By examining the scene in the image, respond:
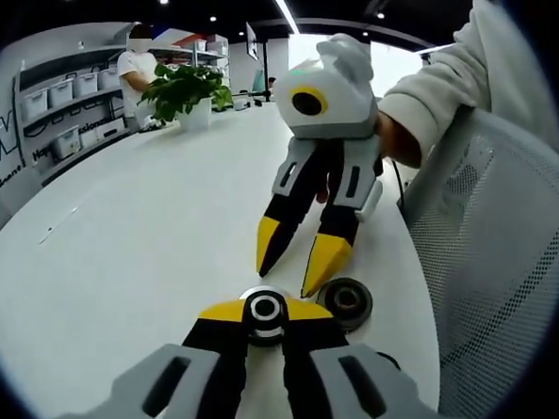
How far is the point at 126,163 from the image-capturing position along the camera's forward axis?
437mm

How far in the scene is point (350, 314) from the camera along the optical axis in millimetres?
116

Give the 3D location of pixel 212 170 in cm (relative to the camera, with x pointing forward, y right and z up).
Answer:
(35.1, -12.4, 7.2)

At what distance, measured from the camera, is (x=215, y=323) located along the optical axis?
0.078 m

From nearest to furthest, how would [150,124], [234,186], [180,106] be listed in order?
[234,186] < [180,106] < [150,124]

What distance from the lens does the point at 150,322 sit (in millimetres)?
117

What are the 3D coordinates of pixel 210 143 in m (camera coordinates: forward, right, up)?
(0.511, -0.190, 0.184)

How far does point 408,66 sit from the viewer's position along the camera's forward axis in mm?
3471

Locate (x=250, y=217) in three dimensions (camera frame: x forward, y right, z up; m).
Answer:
(0.235, -0.035, -0.009)

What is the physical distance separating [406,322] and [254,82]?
2197 millimetres

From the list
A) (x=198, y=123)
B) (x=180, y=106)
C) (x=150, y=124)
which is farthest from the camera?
(x=150, y=124)

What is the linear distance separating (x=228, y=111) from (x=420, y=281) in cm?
132.3

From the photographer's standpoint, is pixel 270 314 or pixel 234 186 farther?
pixel 234 186

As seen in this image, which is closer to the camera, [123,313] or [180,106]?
[123,313]

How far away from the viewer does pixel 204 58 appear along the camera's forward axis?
116.83 inches

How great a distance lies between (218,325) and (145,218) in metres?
0.221

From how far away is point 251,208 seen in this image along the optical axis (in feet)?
0.819

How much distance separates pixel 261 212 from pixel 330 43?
0.197 meters

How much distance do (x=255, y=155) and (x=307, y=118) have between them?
0.278 meters

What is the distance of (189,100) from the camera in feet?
1.924

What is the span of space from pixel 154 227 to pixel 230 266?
0.124 m

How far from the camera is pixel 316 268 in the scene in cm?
13.2

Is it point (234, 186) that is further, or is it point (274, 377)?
point (234, 186)
